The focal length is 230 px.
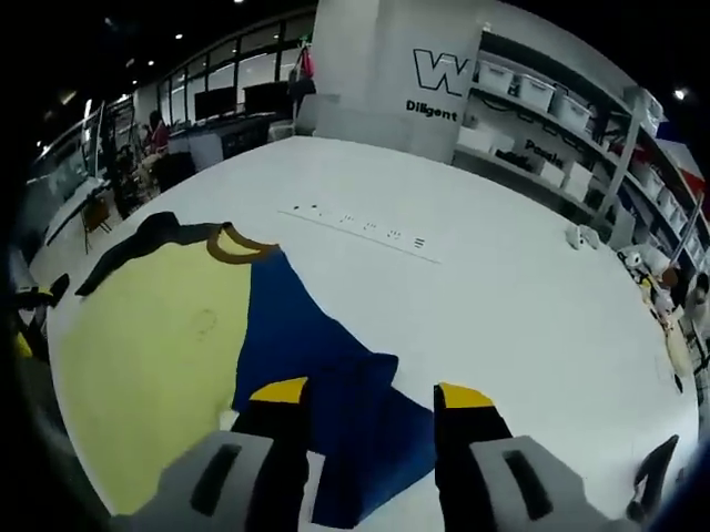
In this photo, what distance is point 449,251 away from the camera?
14.38 inches

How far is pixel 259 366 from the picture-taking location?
0.625ft

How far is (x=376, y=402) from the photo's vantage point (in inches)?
6.66

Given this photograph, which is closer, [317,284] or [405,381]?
[405,381]

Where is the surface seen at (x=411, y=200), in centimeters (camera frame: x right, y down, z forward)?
(9.3, -17.0, 48.6)

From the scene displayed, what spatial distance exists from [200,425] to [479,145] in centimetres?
205.4

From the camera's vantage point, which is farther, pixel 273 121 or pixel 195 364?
pixel 273 121

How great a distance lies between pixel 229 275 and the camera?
266mm

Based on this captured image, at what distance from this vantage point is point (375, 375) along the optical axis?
0.608 feet

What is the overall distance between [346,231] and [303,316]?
0.177m

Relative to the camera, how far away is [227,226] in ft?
1.117

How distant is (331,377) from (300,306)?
0.089m

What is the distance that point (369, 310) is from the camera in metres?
0.261

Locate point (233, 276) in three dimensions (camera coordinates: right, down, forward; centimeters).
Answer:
(-17.3, -0.1, 26.6)

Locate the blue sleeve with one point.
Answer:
(333, 399)

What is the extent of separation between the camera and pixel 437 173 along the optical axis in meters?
0.668

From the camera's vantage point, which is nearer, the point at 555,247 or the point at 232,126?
the point at 555,247

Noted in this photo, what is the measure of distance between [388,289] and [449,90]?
2.443 meters
